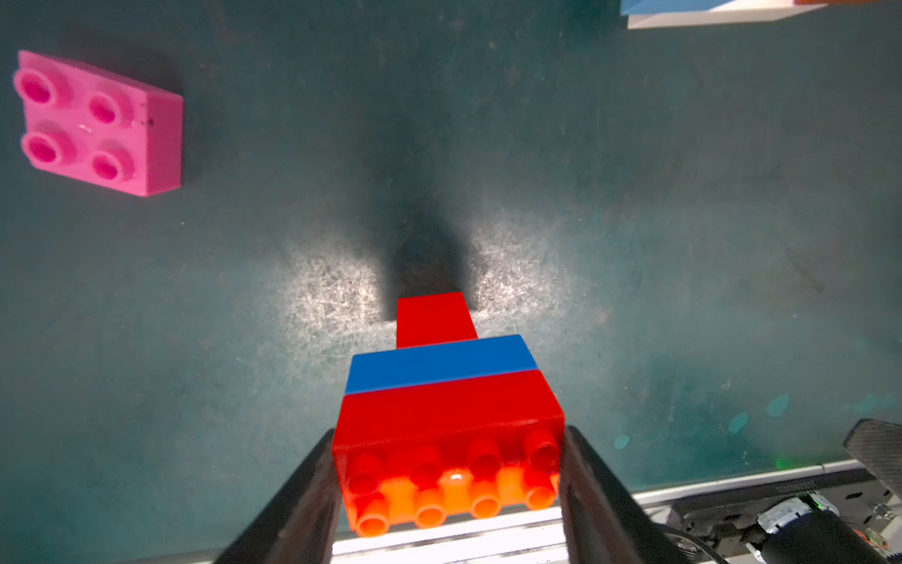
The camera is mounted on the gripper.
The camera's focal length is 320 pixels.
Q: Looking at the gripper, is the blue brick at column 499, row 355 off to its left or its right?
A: right
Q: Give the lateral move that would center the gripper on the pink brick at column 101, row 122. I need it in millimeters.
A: 104mm to the left
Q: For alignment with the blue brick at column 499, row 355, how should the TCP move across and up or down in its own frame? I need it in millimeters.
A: 16mm to the right, then 21mm up
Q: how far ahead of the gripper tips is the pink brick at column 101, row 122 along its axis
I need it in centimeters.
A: 4.1cm
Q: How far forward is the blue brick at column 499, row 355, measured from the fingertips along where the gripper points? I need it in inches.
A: 0.7in
